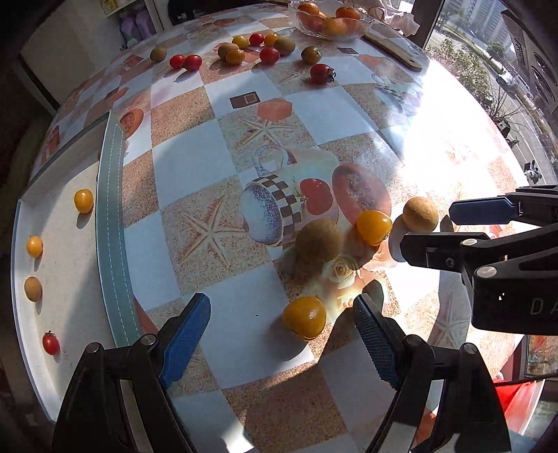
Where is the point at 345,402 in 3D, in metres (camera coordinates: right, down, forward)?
(0.042, 0.106, 0.105)

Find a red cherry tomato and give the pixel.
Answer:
[51, 343]

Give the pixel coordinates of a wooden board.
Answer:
(394, 48)

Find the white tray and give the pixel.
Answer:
(70,278)

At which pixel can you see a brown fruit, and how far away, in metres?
(318,240), 0.110 metres

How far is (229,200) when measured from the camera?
140mm

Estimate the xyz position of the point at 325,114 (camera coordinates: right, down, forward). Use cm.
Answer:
(3.8, -10.5, 15.9)

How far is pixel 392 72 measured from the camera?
7.24 inches

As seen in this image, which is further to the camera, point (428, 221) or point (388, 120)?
point (388, 120)

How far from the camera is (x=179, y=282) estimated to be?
127 mm

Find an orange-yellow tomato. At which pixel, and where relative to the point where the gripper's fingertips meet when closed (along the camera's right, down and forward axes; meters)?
(374, 227), offset (0.055, -0.041, -0.013)

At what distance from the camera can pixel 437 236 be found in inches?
3.29

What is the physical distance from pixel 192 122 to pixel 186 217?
0.305 ft

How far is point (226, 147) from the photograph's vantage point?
5.97 inches

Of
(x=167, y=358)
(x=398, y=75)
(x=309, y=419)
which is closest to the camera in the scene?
(x=167, y=358)

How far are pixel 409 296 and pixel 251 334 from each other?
0.10m

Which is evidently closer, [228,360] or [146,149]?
[228,360]

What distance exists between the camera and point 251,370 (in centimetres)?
11.3

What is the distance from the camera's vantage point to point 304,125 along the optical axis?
0.16 metres

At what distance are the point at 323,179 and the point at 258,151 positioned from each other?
0.171ft

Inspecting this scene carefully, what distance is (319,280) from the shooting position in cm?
12.6

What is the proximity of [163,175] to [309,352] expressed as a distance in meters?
0.16

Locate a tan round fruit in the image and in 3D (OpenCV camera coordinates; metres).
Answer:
(419, 213), at (0.087, -0.015, 0.115)
